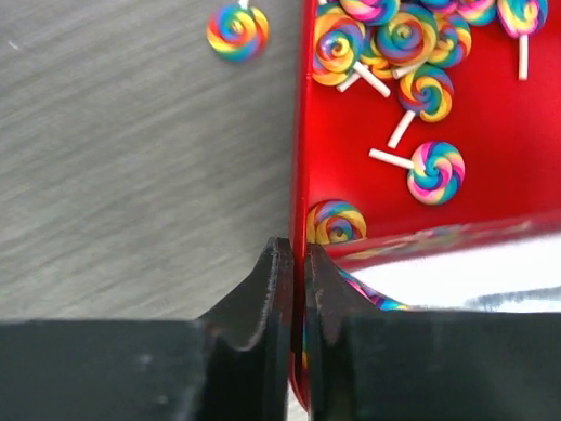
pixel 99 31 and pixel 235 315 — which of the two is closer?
pixel 235 315

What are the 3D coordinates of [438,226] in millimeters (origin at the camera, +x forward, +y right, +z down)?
(187, 71, 7)

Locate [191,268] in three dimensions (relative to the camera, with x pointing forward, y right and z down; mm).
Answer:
(202, -41, 27)

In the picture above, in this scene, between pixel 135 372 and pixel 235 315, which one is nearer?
pixel 135 372

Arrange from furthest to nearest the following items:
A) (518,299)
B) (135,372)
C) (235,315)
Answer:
1. (518,299)
2. (235,315)
3. (135,372)

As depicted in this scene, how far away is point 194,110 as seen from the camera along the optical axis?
0.198m

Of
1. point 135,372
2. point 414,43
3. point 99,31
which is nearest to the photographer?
point 135,372

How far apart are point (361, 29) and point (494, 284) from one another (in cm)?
11.4

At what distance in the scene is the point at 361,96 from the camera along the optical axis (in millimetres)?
185

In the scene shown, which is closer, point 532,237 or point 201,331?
point 201,331

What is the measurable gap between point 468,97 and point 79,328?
0.631 feet

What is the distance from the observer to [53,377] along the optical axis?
33mm

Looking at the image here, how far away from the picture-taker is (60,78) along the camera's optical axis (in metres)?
0.198

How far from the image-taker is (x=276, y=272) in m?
0.111

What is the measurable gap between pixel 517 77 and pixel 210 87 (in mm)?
142

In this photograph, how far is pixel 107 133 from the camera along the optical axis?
0.199 metres

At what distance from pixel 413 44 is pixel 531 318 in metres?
0.165

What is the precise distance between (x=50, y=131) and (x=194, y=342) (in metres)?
0.197

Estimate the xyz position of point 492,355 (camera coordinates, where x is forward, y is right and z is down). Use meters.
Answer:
(0.032, 0.017, 0.011)

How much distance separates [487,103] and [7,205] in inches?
8.88

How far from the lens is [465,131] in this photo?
0.613 ft

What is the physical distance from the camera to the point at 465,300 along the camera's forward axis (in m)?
0.142

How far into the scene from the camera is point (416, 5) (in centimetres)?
17.7
